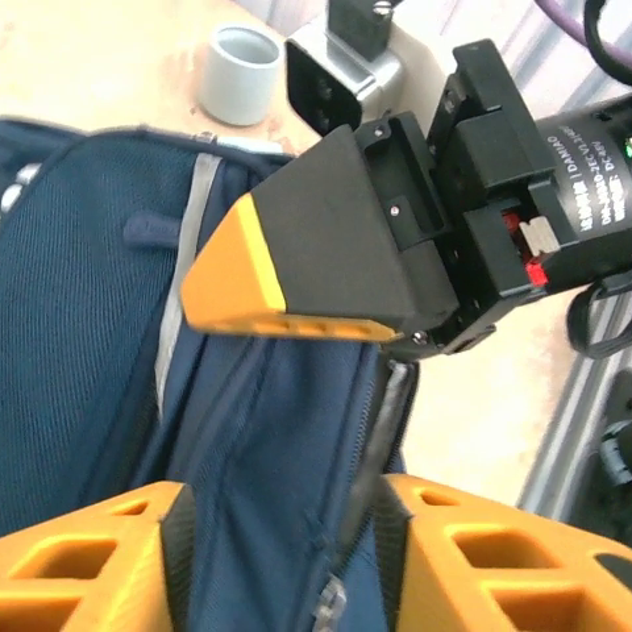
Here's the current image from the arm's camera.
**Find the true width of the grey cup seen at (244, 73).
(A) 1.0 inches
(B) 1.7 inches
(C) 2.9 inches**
(C) 2.9 inches

